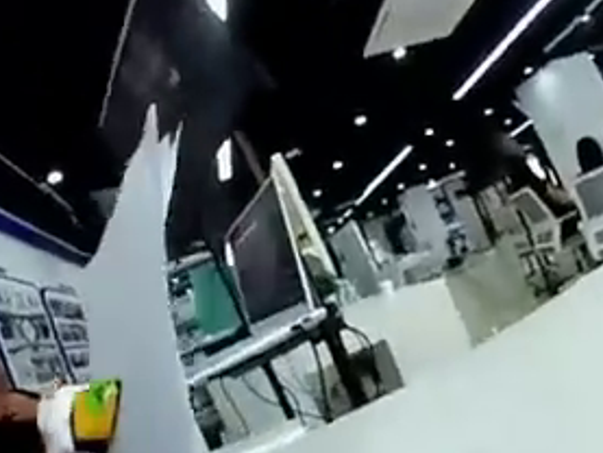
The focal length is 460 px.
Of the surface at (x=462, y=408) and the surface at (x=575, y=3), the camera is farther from the surface at (x=575, y=3).
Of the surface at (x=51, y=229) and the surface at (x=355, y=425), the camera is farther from the surface at (x=51, y=229).
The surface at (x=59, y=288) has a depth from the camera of 3.74 m.
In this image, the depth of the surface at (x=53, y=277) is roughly 3.69 m.
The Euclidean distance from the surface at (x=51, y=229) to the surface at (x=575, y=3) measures 6.06 m.
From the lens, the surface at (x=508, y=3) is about 3.74 m away.
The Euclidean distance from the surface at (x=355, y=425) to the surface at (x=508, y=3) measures 4.47 m.
